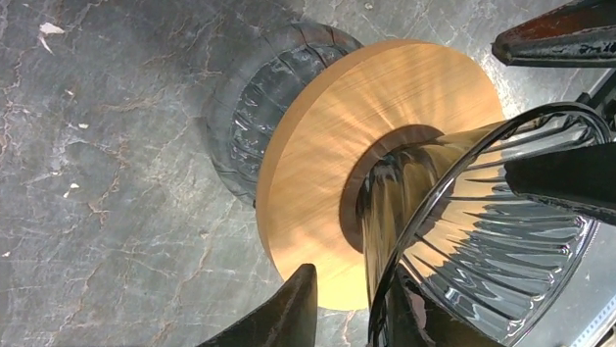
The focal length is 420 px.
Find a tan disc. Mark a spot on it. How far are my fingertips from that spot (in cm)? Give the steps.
Where the fingertips would meet: pixel (350, 272), depth ≈ 14.9 cm
Tan disc: pixel (402, 82), depth ≈ 15.2 cm
Forward = object depth − fingertip depth = 15.2 − 14.9 = 0.3 cm
Right of the fingertips ≈ 1.9 cm
Down from the fingertips ≈ -6.8 cm
Total distance = √(forward² + right² + down²) = √(0.3² + 1.9² + (-6.8)²) = 7.1 cm
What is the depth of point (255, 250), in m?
0.287
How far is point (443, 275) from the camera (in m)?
0.193
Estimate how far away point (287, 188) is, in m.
0.149
